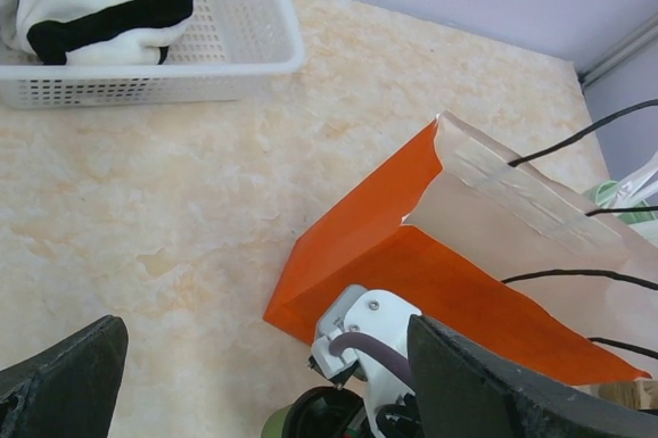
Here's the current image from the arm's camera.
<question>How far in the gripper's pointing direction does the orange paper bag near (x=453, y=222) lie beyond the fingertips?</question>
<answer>about 0.227 m</answer>
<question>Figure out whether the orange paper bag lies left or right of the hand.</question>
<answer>right</answer>
